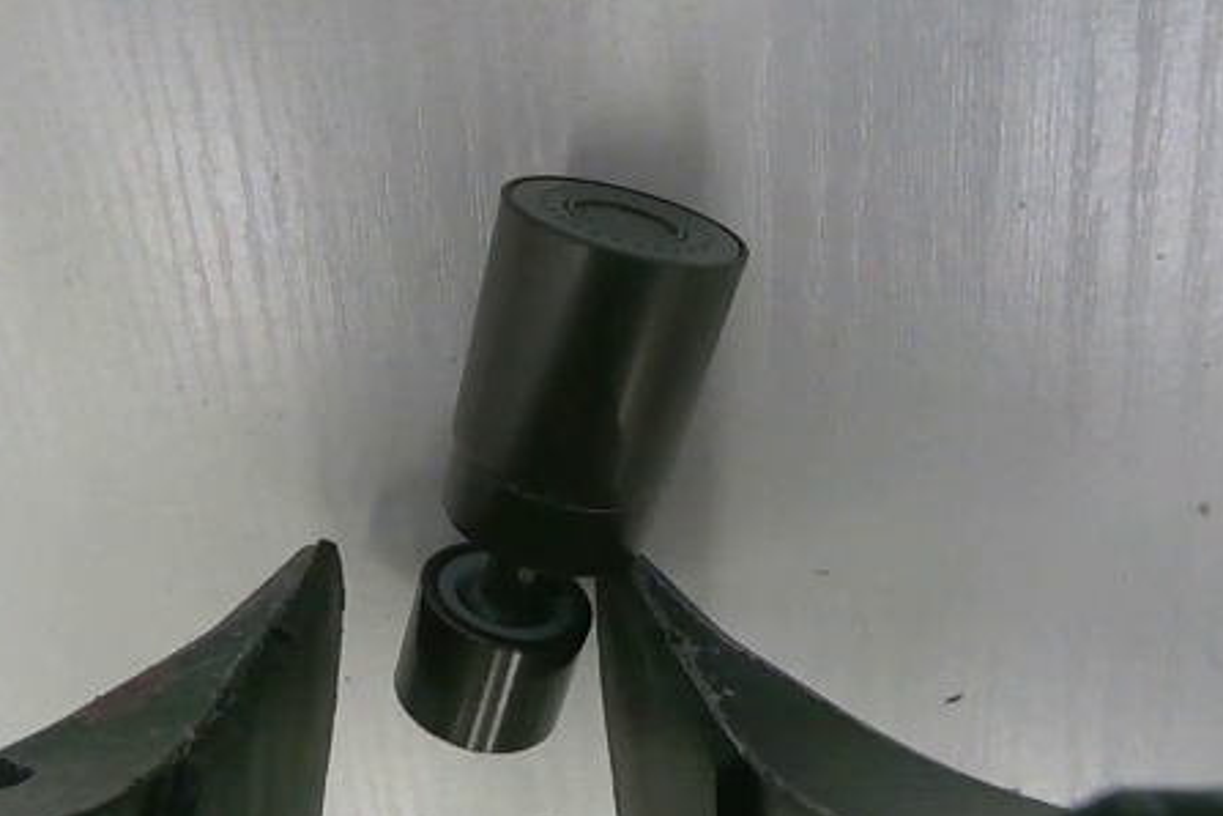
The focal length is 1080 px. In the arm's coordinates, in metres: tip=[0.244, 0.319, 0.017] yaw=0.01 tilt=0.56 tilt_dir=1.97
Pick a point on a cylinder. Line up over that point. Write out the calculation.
Cylinder: at (606, 283)
Where the gripper would land: (473, 568)
Offset right in the picture ≈ 0.019 m
Offset up in the picture ≈ 0.047 m
Picture right, in the arm's axes = (cos(yaw), sin(yaw)) = (cos(0.01), sin(0.01)) = (1.000, 0.010)
Picture up, in the arm's axes = (-sin(yaw), cos(yaw)) = (-0.010, 1.000)
Move = offset right * picture right + offset up * picture up = 0.019 * (1.000, 0.010) + 0.047 * (-0.010, 1.000) = (0.019, 0.047) m
New position = tip + move = (0.244, 0.319) + (0.019, 0.047) = (0.263, 0.366) m
Distance to move = sqrt(0.019^2 + 0.047^2) = 0.051 m
Lined up before moving (within 0.02 m)? 0.051 >= 0.02, so no
